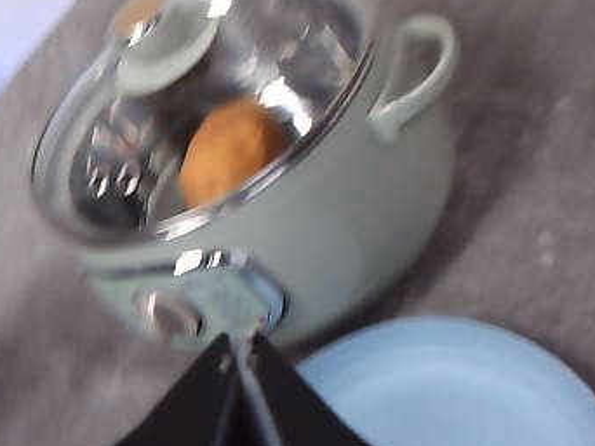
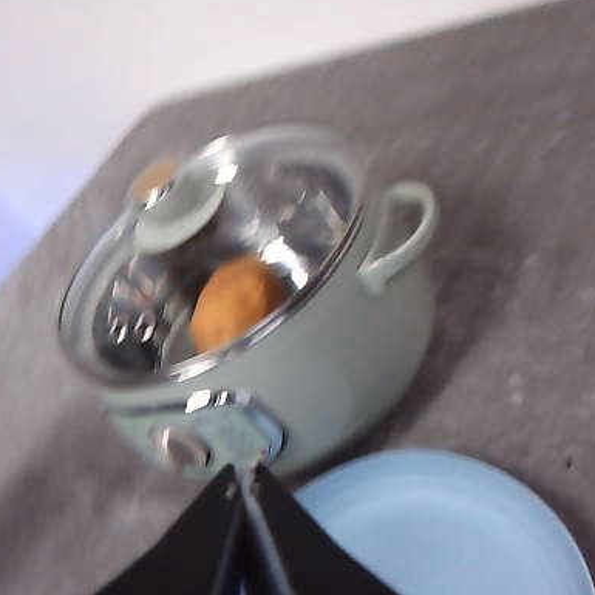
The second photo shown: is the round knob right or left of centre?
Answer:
left
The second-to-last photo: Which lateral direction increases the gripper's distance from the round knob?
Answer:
right
